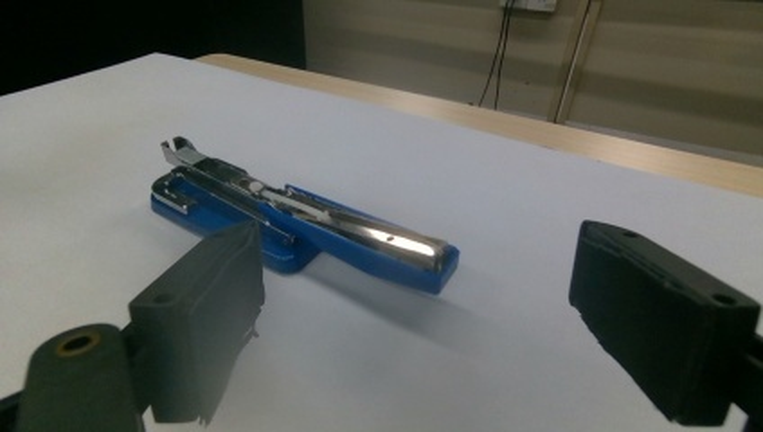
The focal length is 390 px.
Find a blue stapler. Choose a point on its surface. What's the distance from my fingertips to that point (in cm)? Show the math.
Where the fingertips would meet: at (411, 238), depth ≈ 11.2 cm
Blue stapler: at (207, 195), depth ≈ 24.7 cm
Ahead = object depth − fingertip depth = 24.7 − 11.2 = 13.5 cm
Right of the fingertips ≈ -11.8 cm
Down from the fingertips ≈ -1.9 cm
Distance = √(ahead² + right² + down²) = √(13.5² + (-11.8)² + (-1.9)²) = 18.0 cm
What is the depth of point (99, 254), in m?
0.23
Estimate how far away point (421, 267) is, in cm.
17.5
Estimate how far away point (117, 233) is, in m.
0.25
